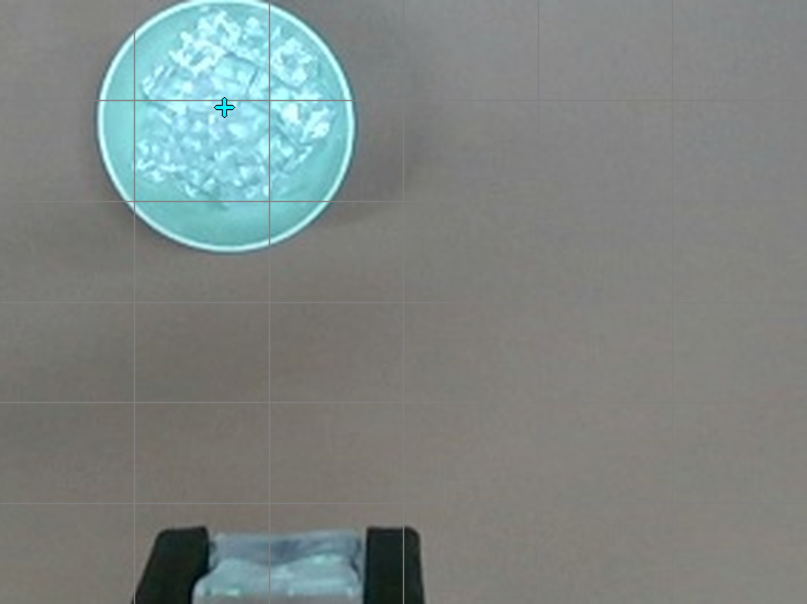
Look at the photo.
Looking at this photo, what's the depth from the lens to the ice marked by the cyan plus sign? 0.599 m
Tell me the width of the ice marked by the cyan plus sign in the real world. 0.095 m
